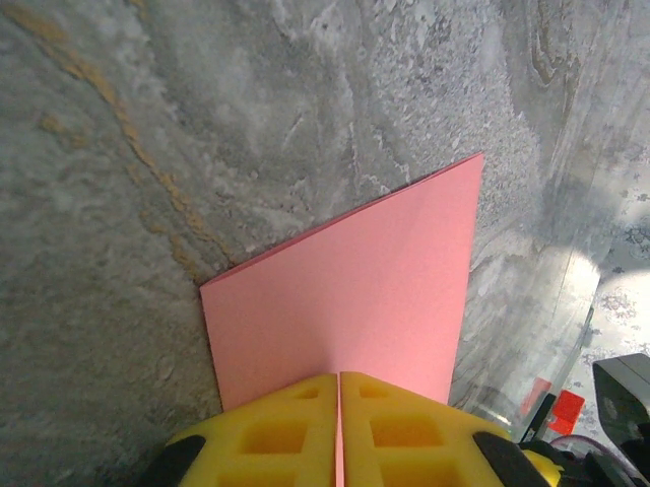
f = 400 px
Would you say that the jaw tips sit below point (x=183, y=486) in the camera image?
no
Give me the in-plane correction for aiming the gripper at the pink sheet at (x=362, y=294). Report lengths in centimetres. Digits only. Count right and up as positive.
+0.6, +2.1
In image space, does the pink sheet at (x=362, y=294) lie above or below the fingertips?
above
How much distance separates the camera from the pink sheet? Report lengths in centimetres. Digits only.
9.3
